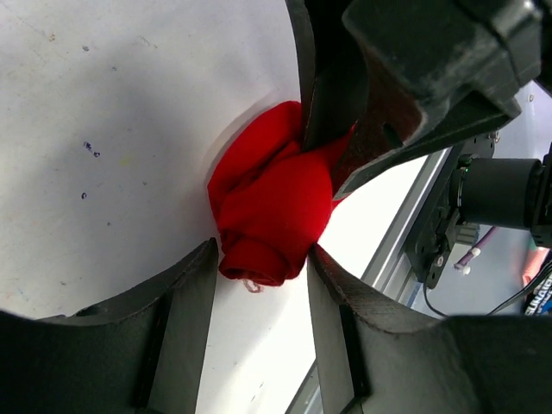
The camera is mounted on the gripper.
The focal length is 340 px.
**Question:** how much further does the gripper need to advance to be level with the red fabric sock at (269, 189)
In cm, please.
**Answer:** 1.2 cm.

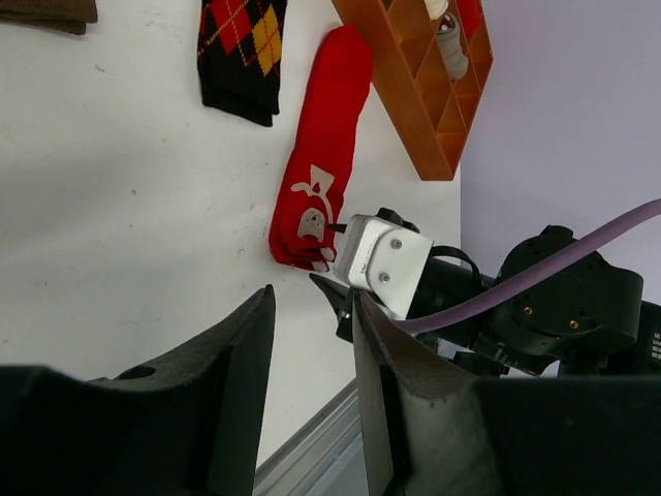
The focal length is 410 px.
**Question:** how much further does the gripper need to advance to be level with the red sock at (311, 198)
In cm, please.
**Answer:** 20.6 cm.

